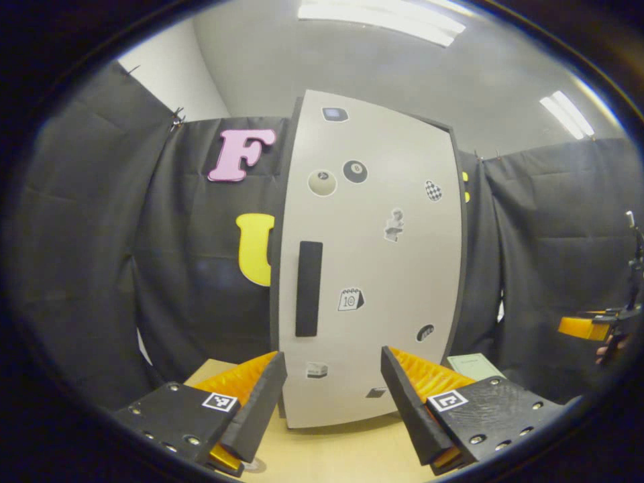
Tell me the distance between the camera and pixel (230, 264). [millimetres] Digits only.
Answer: 897
Tell me the distance between the camera and pixel (216, 143). [millimetres] Digits only.
Answer: 903
Tell me the distance between the camera and pixel (224, 225). [millimetres] Digits only.
Answer: 882
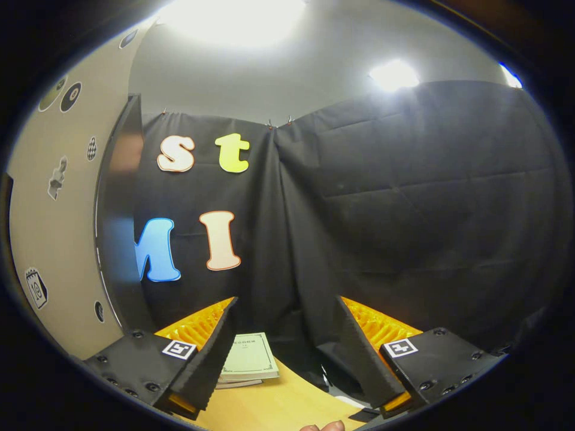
Tell me the distance between the camera and pixel (168, 161). [millimetres] Digits only.
Answer: 766
Tell me the distance between the camera and pixel (336, 193). [millimetres] Digits only.
Answer: 840
Tell me the distance between the camera and pixel (325, 111). [millimetres] Digits only.
Answer: 935
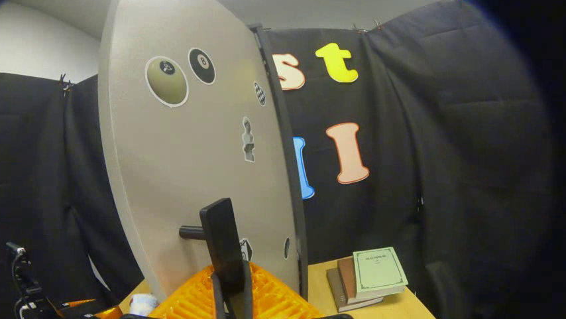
Tell me the distance between the camera and pixel (177, 293). [millimetres] Digits only.
Answer: 75
Tell me the distance between the camera and pixel (396, 286). [millimetres] Digits only.
Answer: 473
Tell me the distance between the camera and pixel (348, 120). [millimetres] Digits only.
Answer: 1001
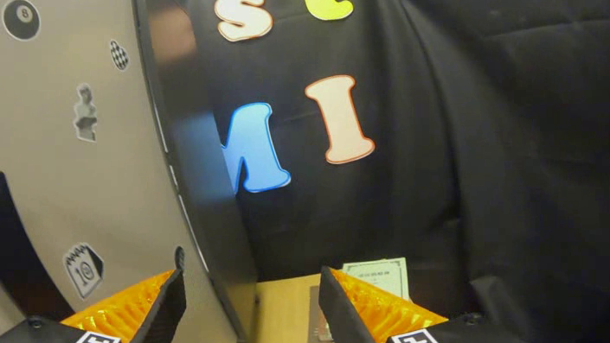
Tell me the distance between the camera and the small dark plate at pixel (317, 325). [millimetres] Digits only.
Answer: 596
Tell me the distance between the camera and the printed card at pixel (379, 275). [millimetres] Digits only.
Answer: 633
Tell me the distance between the camera and pixel (343, 256). [millimetres] Digits only.
Answer: 971
